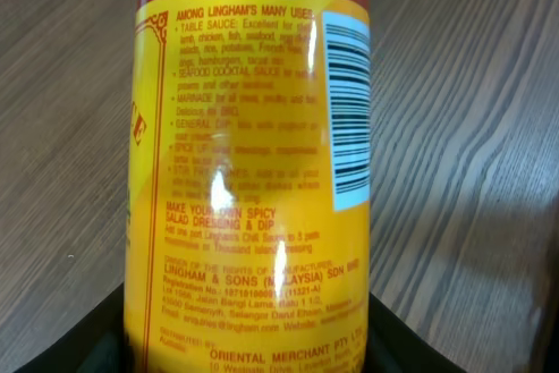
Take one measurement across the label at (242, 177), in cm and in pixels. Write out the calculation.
Real size ~ 4.3 cm
Opposite edges: (130, 177), (369, 179)
Apparent size = sqrt((369 - 130)**2 + (179 - 177)**2) = 239 px
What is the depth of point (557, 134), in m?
0.351
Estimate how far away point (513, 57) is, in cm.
37.8
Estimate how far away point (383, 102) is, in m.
0.342
